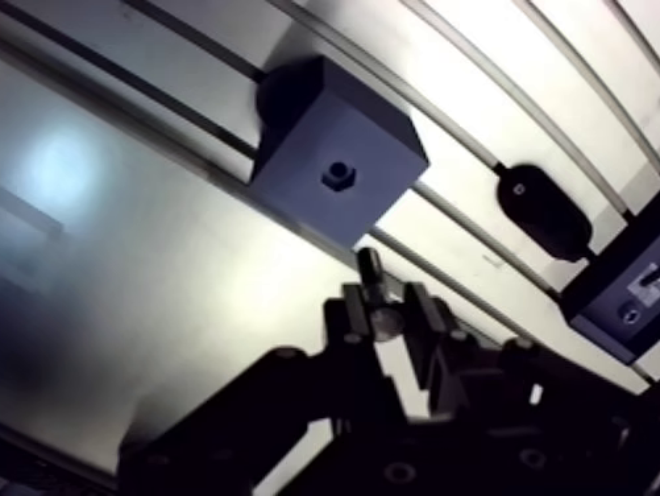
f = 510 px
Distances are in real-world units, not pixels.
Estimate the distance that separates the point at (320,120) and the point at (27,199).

253mm

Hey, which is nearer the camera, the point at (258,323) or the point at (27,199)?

The point at (27,199)

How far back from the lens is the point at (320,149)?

271mm

